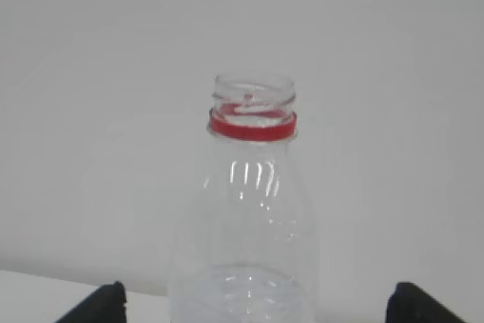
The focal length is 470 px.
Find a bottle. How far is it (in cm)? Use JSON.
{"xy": [243, 279], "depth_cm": 18.7}
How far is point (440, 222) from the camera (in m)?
0.349
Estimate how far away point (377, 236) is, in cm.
36.4
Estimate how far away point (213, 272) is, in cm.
18.6
